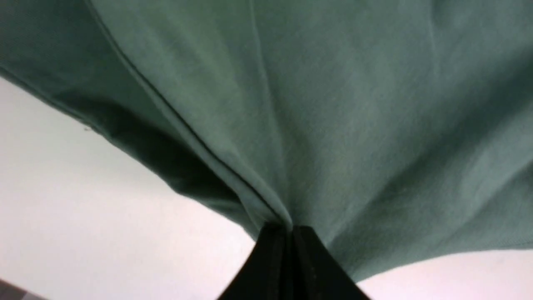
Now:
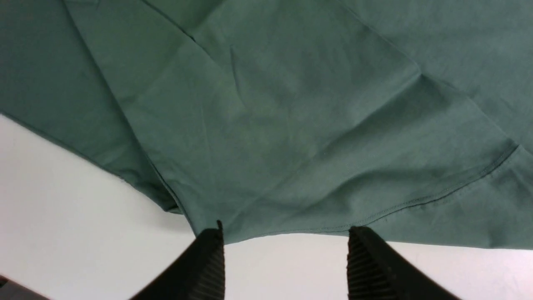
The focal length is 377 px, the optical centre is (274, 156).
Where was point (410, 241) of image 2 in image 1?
out of view
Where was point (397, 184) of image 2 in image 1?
out of view
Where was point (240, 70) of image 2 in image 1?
out of view
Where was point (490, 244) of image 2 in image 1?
out of view
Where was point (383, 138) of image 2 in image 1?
out of view
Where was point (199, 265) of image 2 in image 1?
on the gripper
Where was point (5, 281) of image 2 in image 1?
out of view
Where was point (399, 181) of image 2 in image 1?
out of view
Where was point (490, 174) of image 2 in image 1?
out of view
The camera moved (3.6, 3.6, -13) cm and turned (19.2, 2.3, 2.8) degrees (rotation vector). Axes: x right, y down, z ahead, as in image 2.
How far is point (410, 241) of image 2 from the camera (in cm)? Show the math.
Same point in image 1: out of view, so can't triangulate
Estimated depth ≈ 28.4 cm
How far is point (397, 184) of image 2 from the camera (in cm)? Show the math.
Same point in image 1: out of view, so can't triangulate
Estimated depth ≈ 28.4 cm
